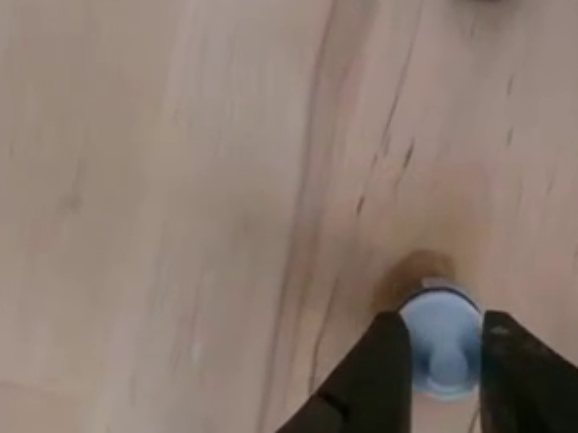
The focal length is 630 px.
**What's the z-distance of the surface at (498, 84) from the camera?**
About 5.5 inches from the camera.

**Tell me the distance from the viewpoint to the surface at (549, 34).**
Estimated at 5.4 inches.

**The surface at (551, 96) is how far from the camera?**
It's roughly 5.4 inches from the lens.

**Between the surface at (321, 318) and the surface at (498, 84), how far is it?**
Roughly 2.7 inches in a straight line.

